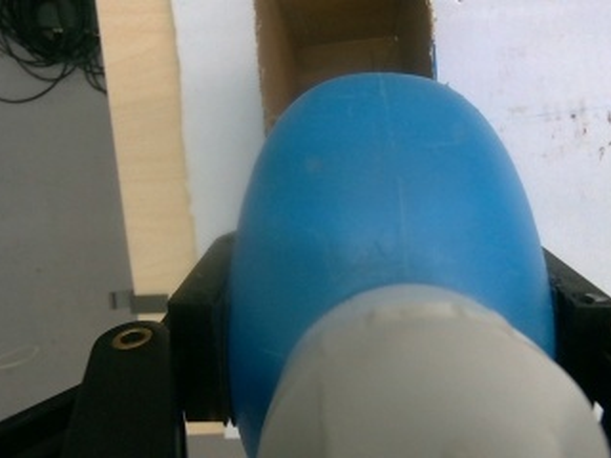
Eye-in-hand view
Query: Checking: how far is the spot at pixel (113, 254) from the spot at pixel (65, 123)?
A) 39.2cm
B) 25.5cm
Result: A)
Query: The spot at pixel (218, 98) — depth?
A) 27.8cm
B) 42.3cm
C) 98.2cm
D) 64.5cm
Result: B)
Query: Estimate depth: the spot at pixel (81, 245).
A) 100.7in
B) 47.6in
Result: B)
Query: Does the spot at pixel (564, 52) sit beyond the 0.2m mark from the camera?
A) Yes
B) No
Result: A)
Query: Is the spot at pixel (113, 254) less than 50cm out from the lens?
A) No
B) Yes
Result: A)
